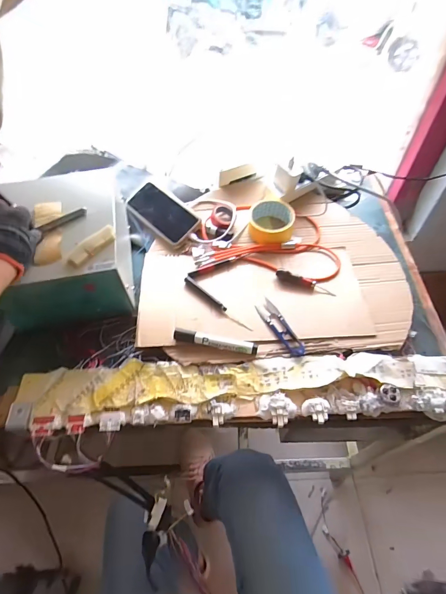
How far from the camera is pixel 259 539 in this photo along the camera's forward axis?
1.566 ft

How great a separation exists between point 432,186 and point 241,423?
91.7 cm

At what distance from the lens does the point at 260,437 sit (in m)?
1.00

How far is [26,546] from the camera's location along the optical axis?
3.359 feet

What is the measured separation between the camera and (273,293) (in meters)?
0.59

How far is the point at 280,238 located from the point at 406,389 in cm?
34.5

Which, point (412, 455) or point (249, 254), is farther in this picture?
point (412, 455)

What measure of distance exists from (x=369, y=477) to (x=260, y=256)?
37.40 inches

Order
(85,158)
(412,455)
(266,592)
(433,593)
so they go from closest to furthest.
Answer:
1. (433,593)
2. (266,592)
3. (85,158)
4. (412,455)

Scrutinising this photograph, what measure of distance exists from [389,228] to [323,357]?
367mm

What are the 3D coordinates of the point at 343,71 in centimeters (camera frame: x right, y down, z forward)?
(32.1, -60.4, 89.3)

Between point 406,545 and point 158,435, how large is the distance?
883mm

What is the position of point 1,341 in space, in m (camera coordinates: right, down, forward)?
(-0.259, 0.052, 0.390)

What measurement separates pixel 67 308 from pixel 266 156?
785mm

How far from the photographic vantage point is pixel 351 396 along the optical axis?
47.7cm

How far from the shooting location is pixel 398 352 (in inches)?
20.64

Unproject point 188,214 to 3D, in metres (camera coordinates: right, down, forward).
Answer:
(-0.070, -0.166, 0.674)

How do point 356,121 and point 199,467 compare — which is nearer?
point 199,467

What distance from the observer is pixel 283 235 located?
2.188 ft

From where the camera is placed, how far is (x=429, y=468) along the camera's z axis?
50.01 inches

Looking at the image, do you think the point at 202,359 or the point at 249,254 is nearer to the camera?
the point at 202,359

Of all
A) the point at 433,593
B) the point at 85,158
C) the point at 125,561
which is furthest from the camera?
the point at 85,158

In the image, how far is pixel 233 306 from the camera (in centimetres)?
57.4
